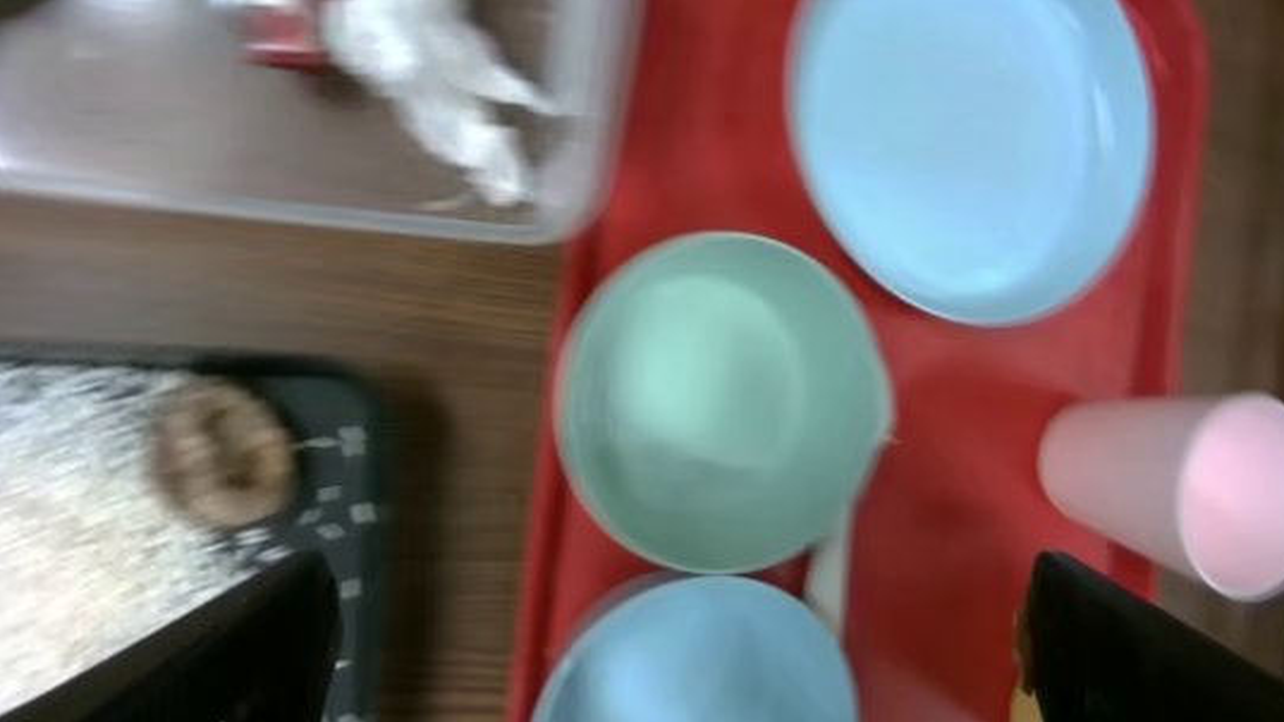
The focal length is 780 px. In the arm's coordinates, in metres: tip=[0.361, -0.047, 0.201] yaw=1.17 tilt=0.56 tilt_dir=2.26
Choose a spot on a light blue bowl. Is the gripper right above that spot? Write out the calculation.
Light blue bowl: at (704, 663)
Where the gripper would land: (530, 420)
Gap right in the image ~ 0.070 m
Gap up in the image ~ -0.099 m
Image right, in the arm's axes = (cos(yaw), sin(yaw)) = (cos(1.17), sin(1.17)) = (0.390, 0.921)
Image up, in the arm's axes = (-sin(yaw), cos(yaw)) = (-0.921, 0.390)
Move = gap right * image right + gap up * image up = 0.070 * (0.390, 0.921) + (-0.099) * (-0.921, 0.390) = (0.118, 0.026) m
New position = tip + move = (0.361, -0.047) + (0.118, 0.026) = (0.479, -0.021) m
Distance to move = sqrt(0.118**2 + 0.026**2) = 0.121 m
Lined up (within 0.02 m)? 0.121 >= 0.02, so no
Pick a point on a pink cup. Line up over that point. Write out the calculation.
Pink cup: at (1189, 472)
Where the gripper would land: (530, 420)
Gap right in the image ~ 0.231 m
Gap up in the image ~ -0.015 m
Image right, in the arm's axes = (cos(yaw), sin(yaw)) = (cos(1.17), sin(1.17)) = (0.390, 0.921)
Image up, in the arm's axes = (-sin(yaw), cos(yaw)) = (-0.921, 0.390)
Move = gap right * image right + gap up * image up = 0.231 * (0.390, 0.921) + (-0.015) * (-0.921, 0.390) = (0.104, 0.207) m
New position = tip + move = (0.361, -0.047) + (0.104, 0.207) = (0.465, 0.160) m
Distance to move = sqrt(0.104**2 + 0.207**2) = 0.232 m
Lined up already (within 0.02 m)? 0.232 >= 0.02, so no
